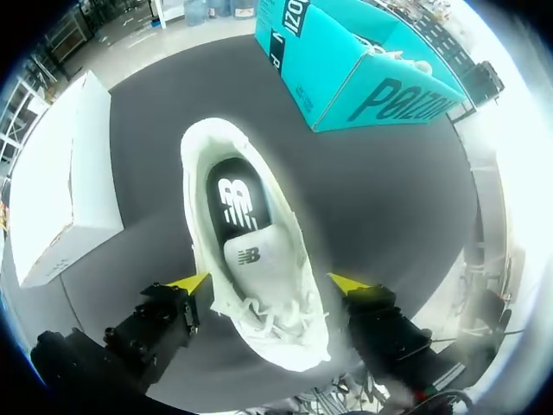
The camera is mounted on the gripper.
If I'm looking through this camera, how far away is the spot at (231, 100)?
About 237 mm from the camera.
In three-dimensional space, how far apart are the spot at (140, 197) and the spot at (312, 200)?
About 236 mm apart.
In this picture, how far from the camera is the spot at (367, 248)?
Estimated at 237 mm.
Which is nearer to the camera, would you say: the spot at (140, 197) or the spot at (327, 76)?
the spot at (327, 76)
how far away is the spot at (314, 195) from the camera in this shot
Somewhere near 236 mm.
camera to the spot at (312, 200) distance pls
Somewhere near 235 mm.
